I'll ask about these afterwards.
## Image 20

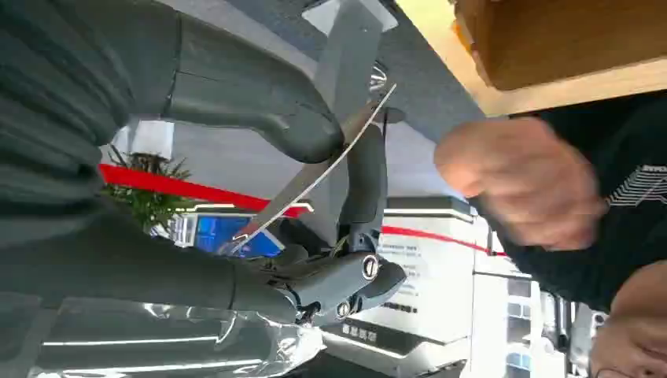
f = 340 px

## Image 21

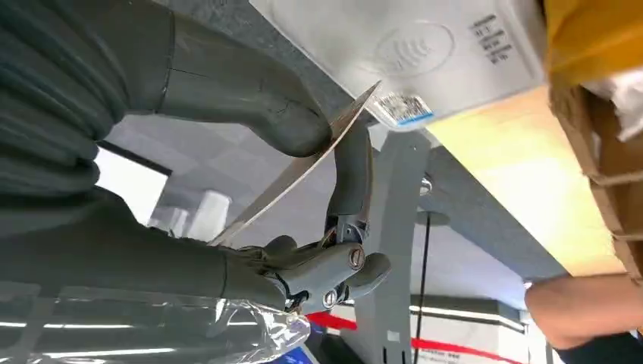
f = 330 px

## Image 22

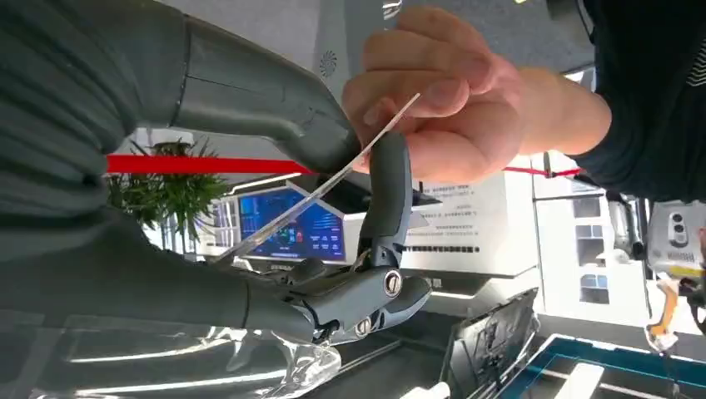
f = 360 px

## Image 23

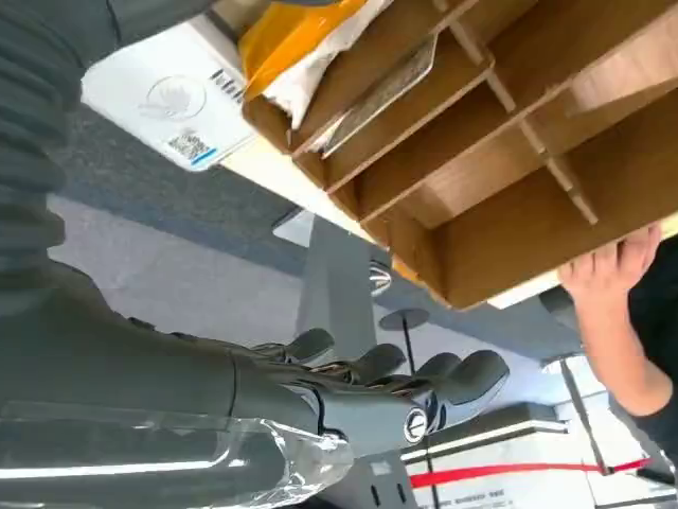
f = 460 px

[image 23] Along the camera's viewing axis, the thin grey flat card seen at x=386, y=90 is 18.2cm out.
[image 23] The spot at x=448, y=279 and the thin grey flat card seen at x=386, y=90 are 14.3cm apart.
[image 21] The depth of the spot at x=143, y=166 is 226.2cm.
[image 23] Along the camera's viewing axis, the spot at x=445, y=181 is 27.3cm out.
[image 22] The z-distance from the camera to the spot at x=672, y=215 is 138.6cm.
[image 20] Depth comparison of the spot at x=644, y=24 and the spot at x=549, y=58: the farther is the spot at x=549, y=58.
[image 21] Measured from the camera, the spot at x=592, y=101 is 11.6cm away.
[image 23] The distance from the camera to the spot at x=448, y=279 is 28.9cm.
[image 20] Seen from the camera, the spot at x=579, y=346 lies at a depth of 145.8cm.
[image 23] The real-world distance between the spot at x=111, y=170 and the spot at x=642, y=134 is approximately 133.9cm.
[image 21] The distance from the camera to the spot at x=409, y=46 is 13.6cm.
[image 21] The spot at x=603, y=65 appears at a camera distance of 9.6cm.
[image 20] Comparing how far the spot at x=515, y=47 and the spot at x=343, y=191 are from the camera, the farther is the spot at x=343, y=191.
